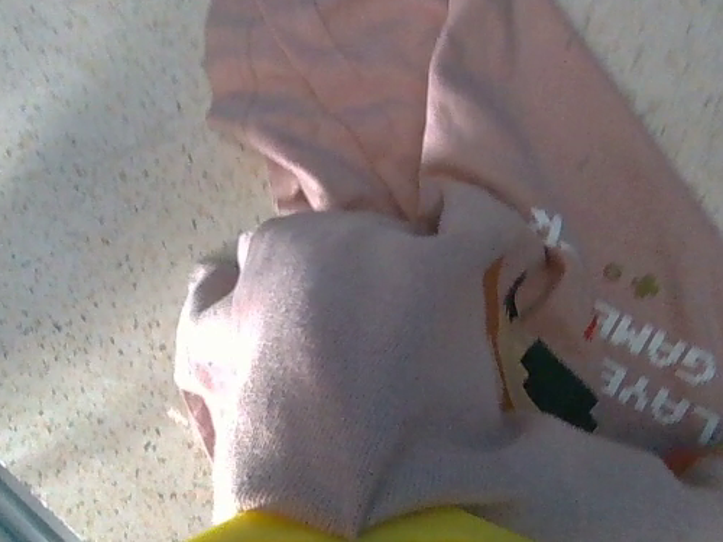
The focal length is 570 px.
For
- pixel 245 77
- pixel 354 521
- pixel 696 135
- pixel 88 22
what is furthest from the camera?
pixel 88 22

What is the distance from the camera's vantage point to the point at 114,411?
11.87 inches

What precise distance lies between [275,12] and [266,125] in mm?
60

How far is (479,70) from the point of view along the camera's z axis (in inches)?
10.67

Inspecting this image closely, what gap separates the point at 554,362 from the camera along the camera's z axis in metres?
0.246

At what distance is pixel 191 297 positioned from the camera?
281 millimetres

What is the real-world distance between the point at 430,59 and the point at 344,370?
0.223 m

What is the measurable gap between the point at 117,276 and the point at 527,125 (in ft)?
0.738

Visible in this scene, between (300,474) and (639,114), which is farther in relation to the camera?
(639,114)

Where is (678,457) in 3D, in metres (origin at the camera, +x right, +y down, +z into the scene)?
(0.128, 0.076, 0.227)

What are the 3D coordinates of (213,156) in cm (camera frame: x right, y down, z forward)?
(-7.8, -6.0, 29.9)

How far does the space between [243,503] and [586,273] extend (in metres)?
0.209

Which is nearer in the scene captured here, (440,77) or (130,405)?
(440,77)

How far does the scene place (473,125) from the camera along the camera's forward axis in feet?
0.843

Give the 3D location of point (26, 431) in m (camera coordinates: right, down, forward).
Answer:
(-0.192, 0.092, 0.313)

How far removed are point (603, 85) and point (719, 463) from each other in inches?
6.48

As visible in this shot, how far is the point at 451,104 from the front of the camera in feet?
0.857

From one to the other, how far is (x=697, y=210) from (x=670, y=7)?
3.57 inches

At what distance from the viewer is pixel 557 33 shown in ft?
0.873

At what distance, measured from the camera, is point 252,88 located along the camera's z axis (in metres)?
0.297

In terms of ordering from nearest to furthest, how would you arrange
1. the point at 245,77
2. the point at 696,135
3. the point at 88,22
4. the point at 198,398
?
1. the point at 696,135
2. the point at 198,398
3. the point at 245,77
4. the point at 88,22

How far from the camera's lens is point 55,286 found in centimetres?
31.5

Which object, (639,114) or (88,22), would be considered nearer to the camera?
(639,114)
